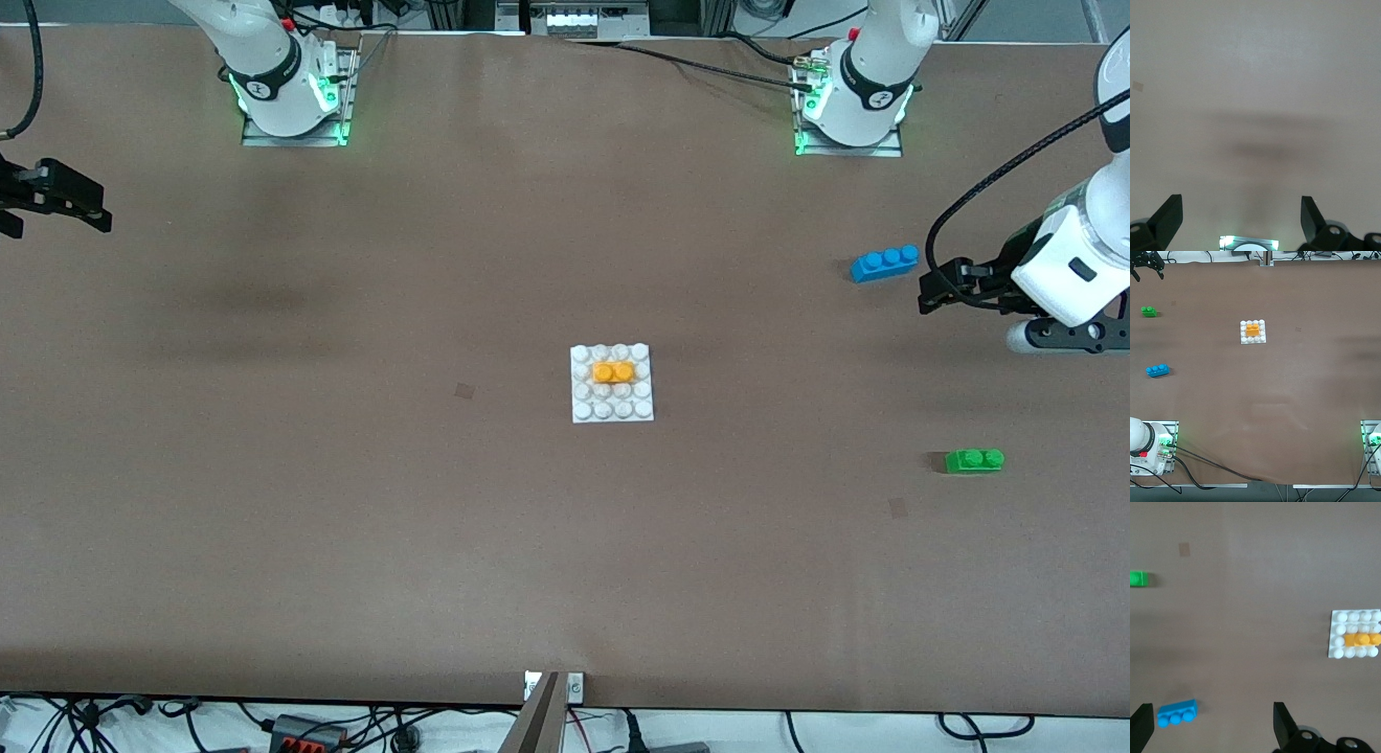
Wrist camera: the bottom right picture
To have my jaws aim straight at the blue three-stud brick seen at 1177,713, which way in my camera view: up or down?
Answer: Down
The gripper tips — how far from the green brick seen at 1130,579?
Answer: 14.1 inches
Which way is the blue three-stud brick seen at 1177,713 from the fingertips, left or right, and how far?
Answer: Left 4.6 inches
